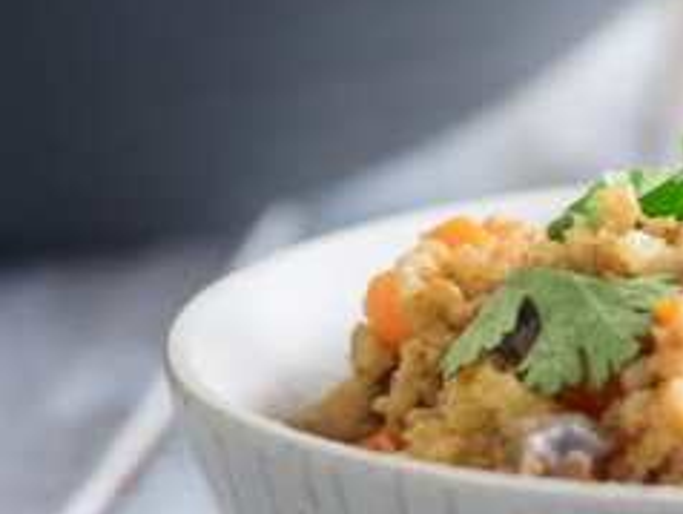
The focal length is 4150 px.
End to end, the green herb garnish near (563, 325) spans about 0.03 meters.
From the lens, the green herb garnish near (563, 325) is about 0.49 meters away.
